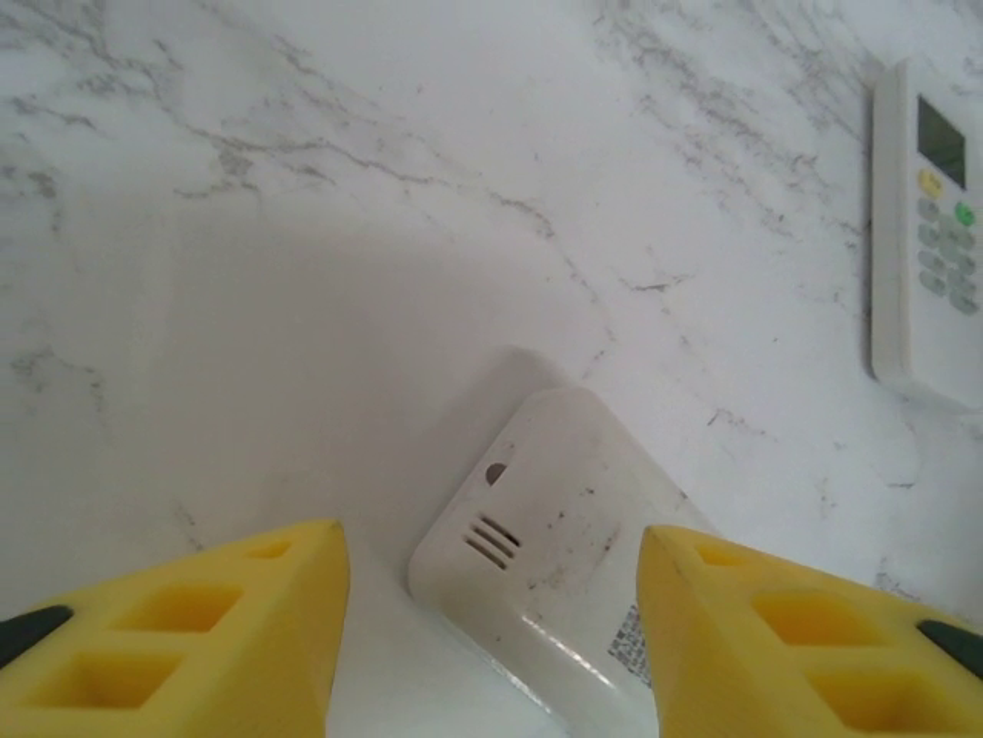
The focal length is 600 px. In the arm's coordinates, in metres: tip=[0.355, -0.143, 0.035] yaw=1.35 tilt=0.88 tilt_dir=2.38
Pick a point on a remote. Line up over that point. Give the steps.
Remote: pixel (553, 577)
Spot straight below the gripper: (451, 546)
Gap right in the image ≈ 0.019 m
Gap up in the image ≈ -0.006 m
Image right, in the arm's axes = (cos(yaw), sin(yaw)) = (cos(1.35), sin(1.35)) = (0.219, 0.976)
Image up, in the arm's axes = (-sin(yaw), cos(yaw)) = (-0.976, 0.219)
Move = gap right × image right + gap up × image up = 0.019 × (0.219, 0.976) + (-0.006) × (-0.976, 0.219) = (0.010, 0.017) m
Goal = tip + move = (0.355, -0.143) + (0.010, 0.017) = (0.365, -0.126) m
Length of the move = √(0.010² + 0.017²) = 0.01972 m
Lined up before the move (within 0.02 m)? 0.01972 < 0.02, so yes
